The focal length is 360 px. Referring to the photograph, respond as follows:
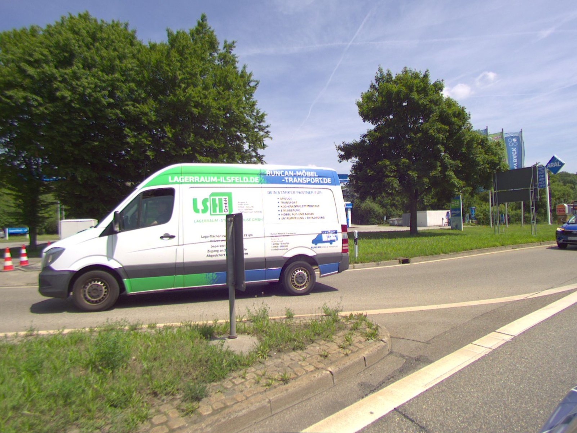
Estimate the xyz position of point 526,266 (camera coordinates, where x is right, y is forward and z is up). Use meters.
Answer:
(7.20, 10.71, -1.45)

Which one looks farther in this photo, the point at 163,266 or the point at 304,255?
the point at 304,255

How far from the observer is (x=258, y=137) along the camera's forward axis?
19866mm

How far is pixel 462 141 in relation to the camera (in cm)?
2397

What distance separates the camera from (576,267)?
1000 cm

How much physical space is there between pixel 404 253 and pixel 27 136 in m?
16.9

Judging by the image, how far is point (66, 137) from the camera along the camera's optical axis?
1555 cm

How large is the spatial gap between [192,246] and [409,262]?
8.82m

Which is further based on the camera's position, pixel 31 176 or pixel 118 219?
pixel 31 176

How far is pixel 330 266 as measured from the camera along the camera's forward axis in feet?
24.5

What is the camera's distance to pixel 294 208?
7303 mm

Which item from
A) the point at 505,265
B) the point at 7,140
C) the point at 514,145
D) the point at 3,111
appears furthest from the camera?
the point at 514,145

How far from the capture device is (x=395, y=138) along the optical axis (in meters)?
23.7

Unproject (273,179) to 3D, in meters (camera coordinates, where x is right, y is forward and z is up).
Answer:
(-0.29, 7.28, 0.72)

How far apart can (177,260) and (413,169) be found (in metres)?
19.3

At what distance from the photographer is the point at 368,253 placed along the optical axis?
14.0 meters

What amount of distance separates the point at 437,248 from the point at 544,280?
18.5ft

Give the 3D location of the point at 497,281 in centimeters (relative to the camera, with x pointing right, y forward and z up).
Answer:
(501, 851, -149)

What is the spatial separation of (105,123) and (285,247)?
1258 cm

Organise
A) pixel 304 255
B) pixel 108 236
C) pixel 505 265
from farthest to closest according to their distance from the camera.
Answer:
1. pixel 505 265
2. pixel 304 255
3. pixel 108 236

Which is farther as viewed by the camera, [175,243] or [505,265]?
[505,265]

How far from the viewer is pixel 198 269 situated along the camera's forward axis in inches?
258

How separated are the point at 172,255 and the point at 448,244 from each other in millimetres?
12973
